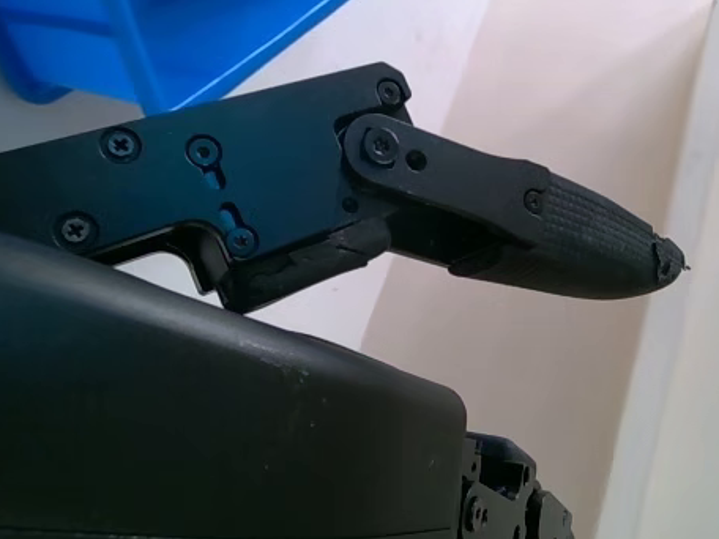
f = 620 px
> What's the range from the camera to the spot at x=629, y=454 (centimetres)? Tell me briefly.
In this image, the depth of the spot at x=629, y=454 is roughly 57.9 centimetres.
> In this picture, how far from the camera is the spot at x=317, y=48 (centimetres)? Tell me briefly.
The z-distance from the camera to the spot at x=317, y=48 is 42.4 centimetres.
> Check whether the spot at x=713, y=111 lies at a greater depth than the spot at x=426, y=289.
no
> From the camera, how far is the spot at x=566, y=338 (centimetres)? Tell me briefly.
The camera sees the spot at x=566, y=338 at a depth of 80.8 centimetres.
